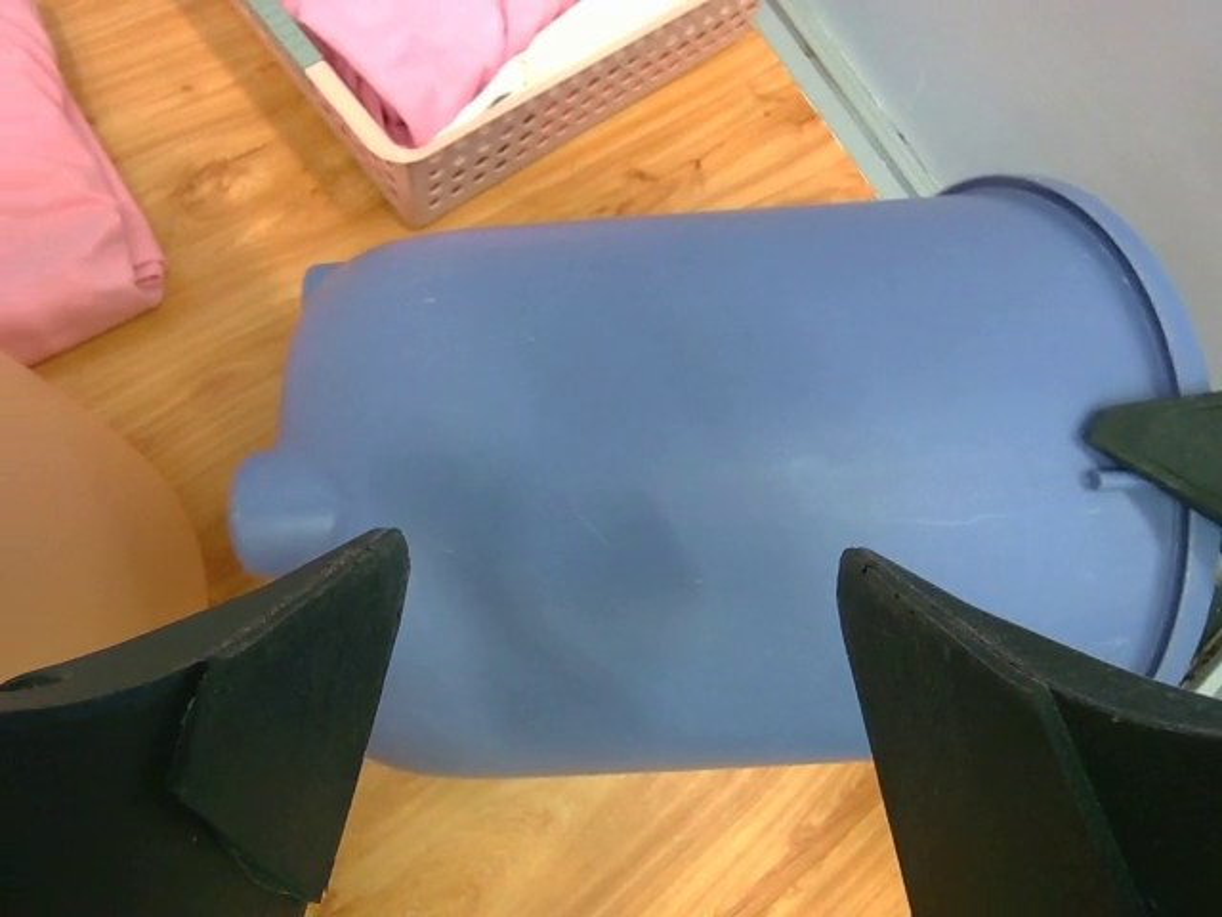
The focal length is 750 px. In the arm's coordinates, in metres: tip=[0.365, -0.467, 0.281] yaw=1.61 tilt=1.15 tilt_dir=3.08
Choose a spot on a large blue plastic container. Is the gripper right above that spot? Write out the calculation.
Large blue plastic container: pixel (631, 430)
Spot straight below the gripper: (576, 586)
Offset right in the picture ≈ 0.012 m
Offset up in the picture ≈ 0.042 m
Picture right, in the arm's axes = (cos(yaw), sin(yaw)) = (cos(1.61), sin(1.61)) = (-0.039, 0.999)
Picture up, in the arm's axes = (-sin(yaw), cos(yaw)) = (-0.999, -0.039)
Move = offset right × picture right + offset up × picture up = 0.012 × (-0.039, 0.999) + 0.042 × (-0.999, -0.039) = (-0.042, 0.010) m
Goal = tip + move = (0.365, -0.467) + (-0.042, 0.010) = (0.323, -0.457) m
Length of the move = √((-0.042)² + 0.010²) = 0.043 m
Lined up (within 0.02 m)? 0.043 ≥ 0.02, so no
